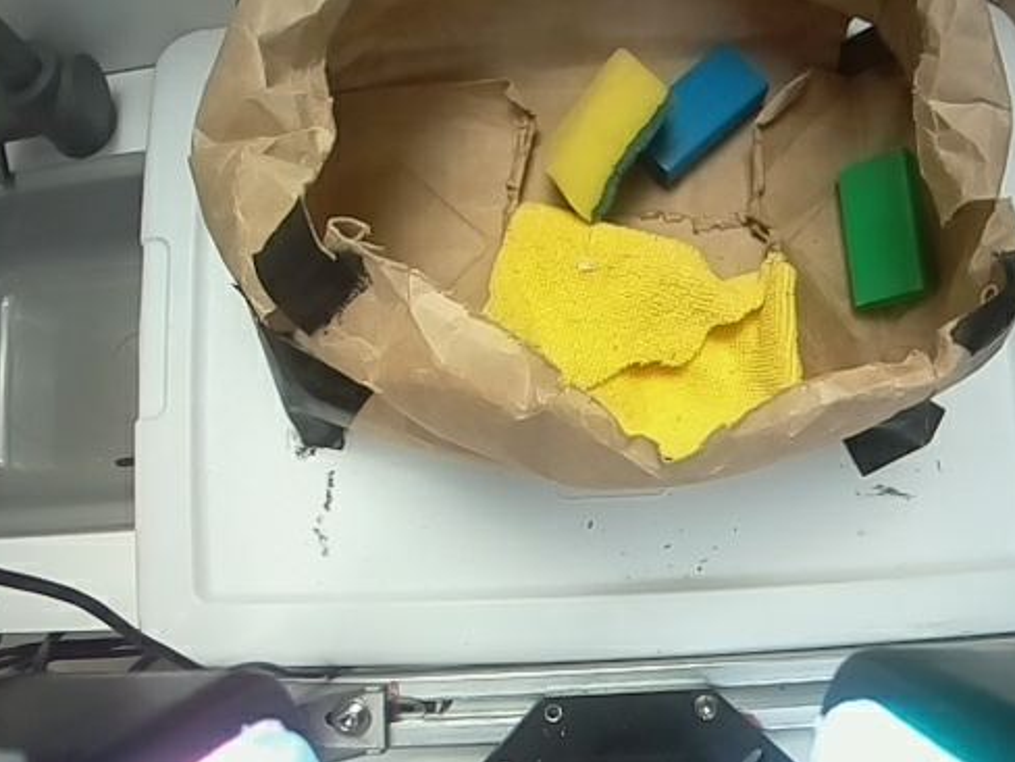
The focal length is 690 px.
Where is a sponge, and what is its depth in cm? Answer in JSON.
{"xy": [618, 113], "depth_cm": 26.4}
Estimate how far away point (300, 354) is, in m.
0.206
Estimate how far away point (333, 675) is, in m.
0.288
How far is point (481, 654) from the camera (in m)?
0.286
